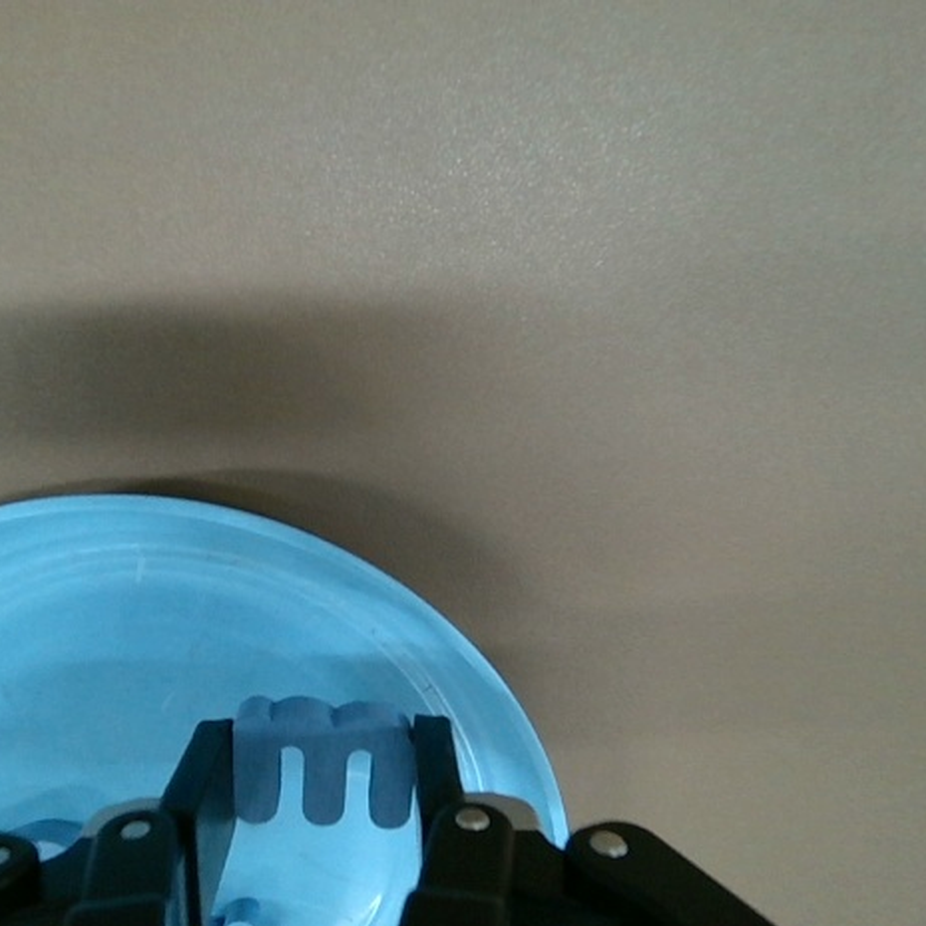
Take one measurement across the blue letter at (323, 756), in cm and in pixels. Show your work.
Actual span ≈ 2.4 cm
Opposite edges: (321, 824), (326, 703)
Span in pixels = √((326 - 321)² + (824 - 703)²) = 121 px
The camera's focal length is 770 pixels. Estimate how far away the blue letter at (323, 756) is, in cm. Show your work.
Distance = focal length × actual span / span in pixels = 770 × 2.4 / 121 = 15.3 cm
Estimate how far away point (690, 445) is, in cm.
17.6
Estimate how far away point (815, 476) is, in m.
0.18
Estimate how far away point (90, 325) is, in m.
0.17
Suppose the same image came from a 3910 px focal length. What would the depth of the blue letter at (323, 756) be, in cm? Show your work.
Distance = focal length × actual span / span in pixels = 3910 × 2.4 / 121 = 77.6 cm
